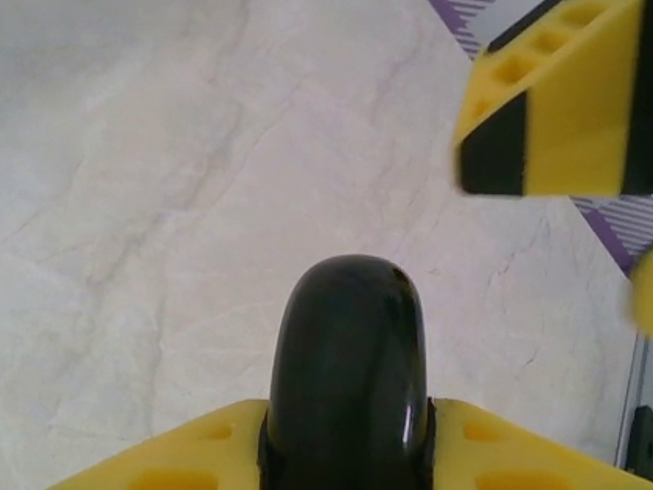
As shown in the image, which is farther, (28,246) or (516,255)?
(516,255)

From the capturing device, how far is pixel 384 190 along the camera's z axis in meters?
0.435

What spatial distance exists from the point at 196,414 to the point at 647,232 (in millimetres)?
594

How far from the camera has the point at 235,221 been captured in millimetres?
338

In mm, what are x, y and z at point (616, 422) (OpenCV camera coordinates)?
(247, 151, 519)

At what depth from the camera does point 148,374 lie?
0.275 m

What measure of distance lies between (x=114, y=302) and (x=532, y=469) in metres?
0.239

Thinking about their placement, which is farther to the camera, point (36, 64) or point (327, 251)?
point (327, 251)

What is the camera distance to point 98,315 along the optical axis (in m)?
0.271

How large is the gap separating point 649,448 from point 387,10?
0.445 m

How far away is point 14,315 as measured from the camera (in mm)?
249

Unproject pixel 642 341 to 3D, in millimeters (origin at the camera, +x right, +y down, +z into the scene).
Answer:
(321, 98, 614)

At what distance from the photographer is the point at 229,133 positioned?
35.9 centimetres

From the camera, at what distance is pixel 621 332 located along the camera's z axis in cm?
59.0

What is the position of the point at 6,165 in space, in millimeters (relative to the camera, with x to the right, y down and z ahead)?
(-140, -35, 269)

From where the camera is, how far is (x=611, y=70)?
146 mm

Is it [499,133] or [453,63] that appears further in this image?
[453,63]

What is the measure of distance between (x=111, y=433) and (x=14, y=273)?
7.7 cm

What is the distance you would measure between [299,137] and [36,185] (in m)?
0.172

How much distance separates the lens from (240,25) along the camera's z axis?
1.317ft

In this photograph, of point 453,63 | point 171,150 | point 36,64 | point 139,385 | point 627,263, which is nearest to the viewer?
point 139,385

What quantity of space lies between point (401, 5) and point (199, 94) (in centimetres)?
28.2

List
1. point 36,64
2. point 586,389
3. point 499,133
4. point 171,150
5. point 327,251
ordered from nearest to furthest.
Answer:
point 499,133
point 36,64
point 171,150
point 327,251
point 586,389
